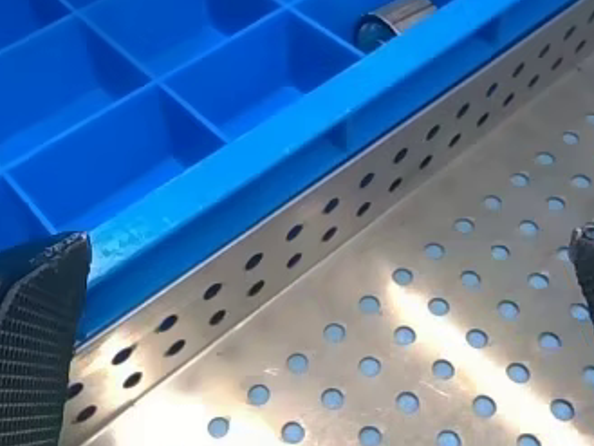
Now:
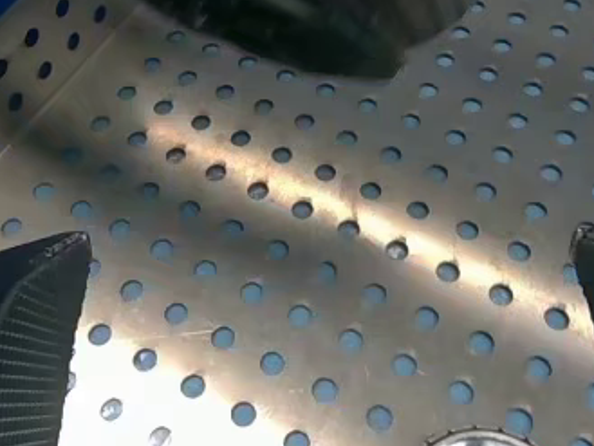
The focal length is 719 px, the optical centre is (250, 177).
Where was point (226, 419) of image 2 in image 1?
out of view
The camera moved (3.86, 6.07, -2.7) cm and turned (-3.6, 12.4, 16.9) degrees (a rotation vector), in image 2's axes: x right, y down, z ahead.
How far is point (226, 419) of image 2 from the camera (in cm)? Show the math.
Match in image 1: out of view, so can't triangulate
Depth by eye ≈ 18.9 cm
